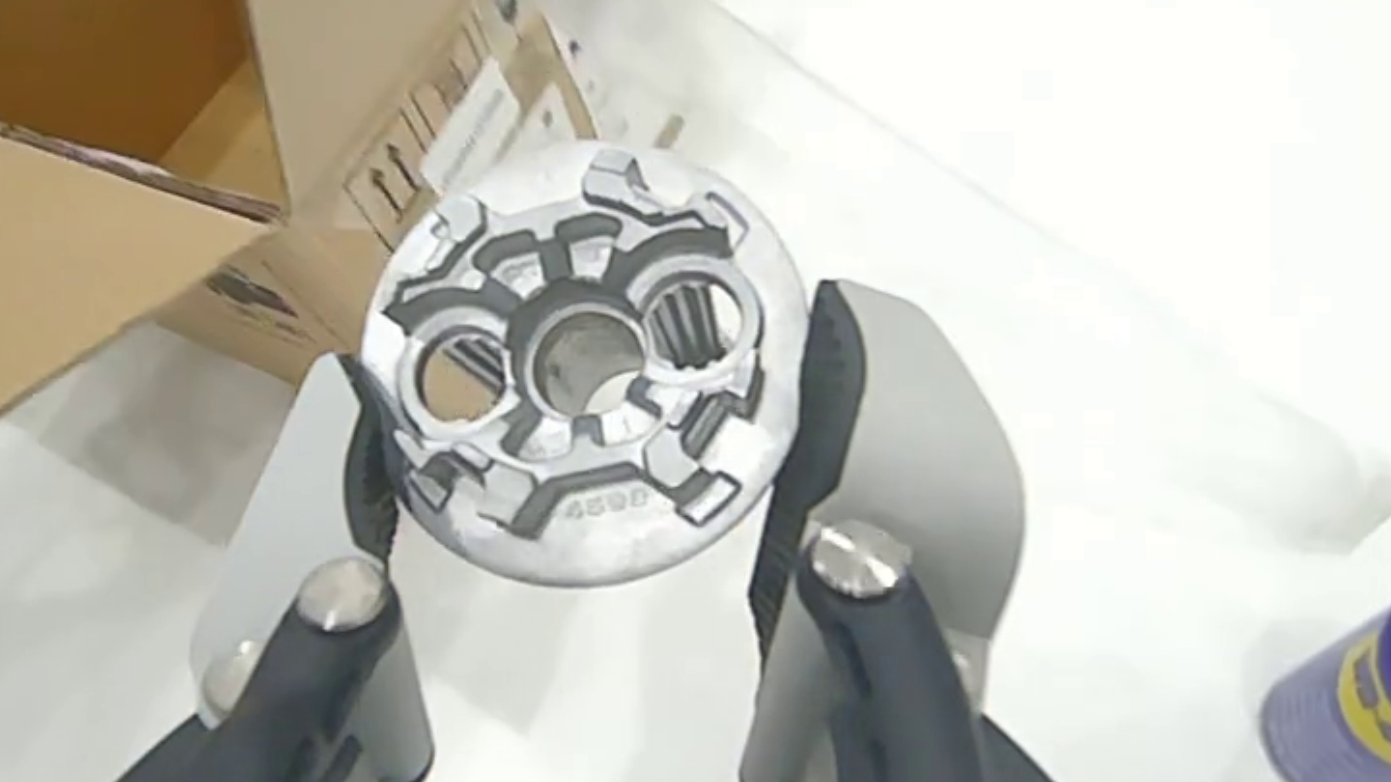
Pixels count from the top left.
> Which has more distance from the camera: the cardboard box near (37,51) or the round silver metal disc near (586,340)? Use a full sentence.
Of the pair the round silver metal disc near (586,340) and the cardboard box near (37,51), the one farther out is the cardboard box.
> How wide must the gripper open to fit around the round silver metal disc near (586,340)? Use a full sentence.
Measured across, the round silver metal disc near (586,340) comes to 5 centimetres.
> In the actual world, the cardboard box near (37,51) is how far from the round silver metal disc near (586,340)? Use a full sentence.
The vector from the cardboard box near (37,51) to the round silver metal disc near (586,340) has a length of 49 centimetres.
